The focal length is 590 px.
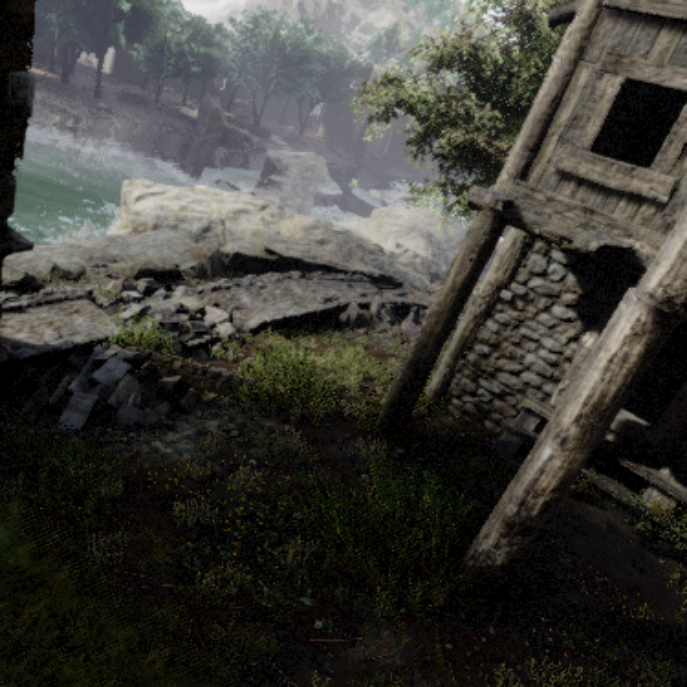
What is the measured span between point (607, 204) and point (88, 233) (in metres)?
18.9

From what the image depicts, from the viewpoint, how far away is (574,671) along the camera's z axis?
20.1ft

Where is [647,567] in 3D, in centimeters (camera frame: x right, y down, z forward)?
(373, 272, 815)

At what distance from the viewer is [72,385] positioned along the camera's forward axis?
27.8 ft

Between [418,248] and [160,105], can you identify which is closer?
[418,248]

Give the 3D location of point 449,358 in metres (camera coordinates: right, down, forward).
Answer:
(1.94, 0.21, 11.44)

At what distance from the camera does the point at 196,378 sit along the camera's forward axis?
983 centimetres

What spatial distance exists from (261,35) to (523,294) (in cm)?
5500

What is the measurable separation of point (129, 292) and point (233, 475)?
23.5 ft

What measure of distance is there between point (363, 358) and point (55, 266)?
7661mm

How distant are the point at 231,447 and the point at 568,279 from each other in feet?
20.0

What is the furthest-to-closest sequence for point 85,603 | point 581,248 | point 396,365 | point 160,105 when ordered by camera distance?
1. point 160,105
2. point 396,365
3. point 581,248
4. point 85,603

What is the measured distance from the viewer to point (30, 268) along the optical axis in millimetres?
13672

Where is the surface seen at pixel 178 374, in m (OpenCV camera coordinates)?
(-2.82, 0.50, 9.79)

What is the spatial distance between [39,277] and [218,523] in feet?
31.1

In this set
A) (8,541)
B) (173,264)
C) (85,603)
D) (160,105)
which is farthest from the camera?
(160,105)

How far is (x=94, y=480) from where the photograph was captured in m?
6.78

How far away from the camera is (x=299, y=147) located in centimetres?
6349

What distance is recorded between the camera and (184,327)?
38.1ft

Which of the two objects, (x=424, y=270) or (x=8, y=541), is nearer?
(x=8, y=541)

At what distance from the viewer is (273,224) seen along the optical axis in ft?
73.3

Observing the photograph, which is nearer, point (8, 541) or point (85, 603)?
point (85, 603)

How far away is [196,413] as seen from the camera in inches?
358
